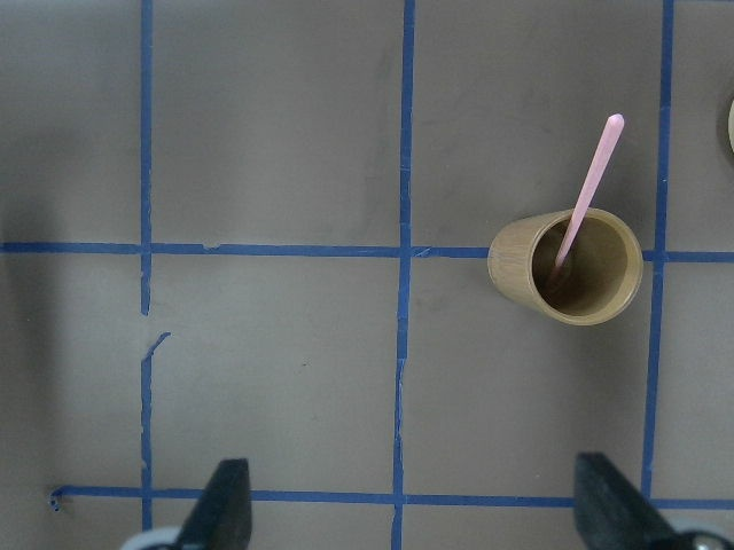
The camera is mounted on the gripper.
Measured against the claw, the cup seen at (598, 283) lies right.
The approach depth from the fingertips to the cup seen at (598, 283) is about 27 centimeters.
